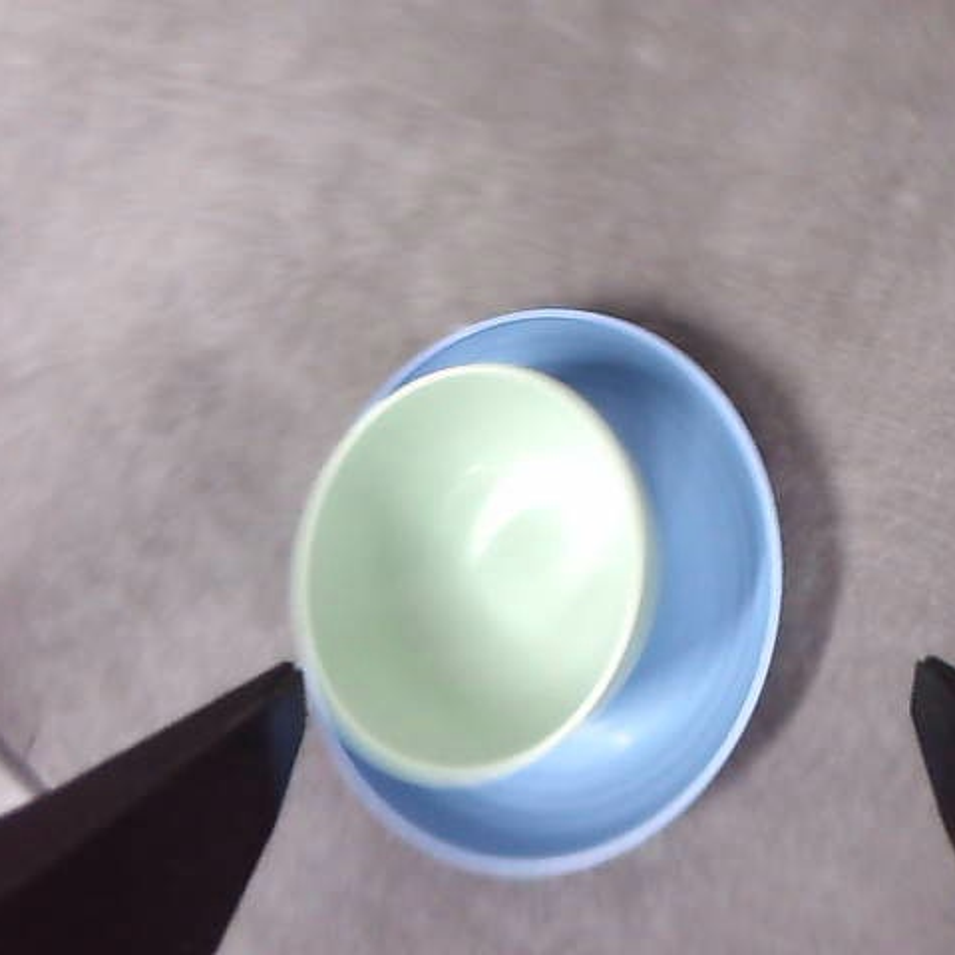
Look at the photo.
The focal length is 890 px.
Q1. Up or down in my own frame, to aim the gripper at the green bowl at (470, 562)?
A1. Shift down.

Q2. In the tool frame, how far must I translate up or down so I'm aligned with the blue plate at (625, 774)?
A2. Go 13.3cm down.

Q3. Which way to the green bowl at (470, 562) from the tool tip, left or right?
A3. I'd say left.

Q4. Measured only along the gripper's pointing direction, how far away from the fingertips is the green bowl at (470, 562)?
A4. The green bowl at (470, 562) is 20.5cm ahead.

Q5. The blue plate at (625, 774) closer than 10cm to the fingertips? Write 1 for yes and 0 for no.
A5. 0

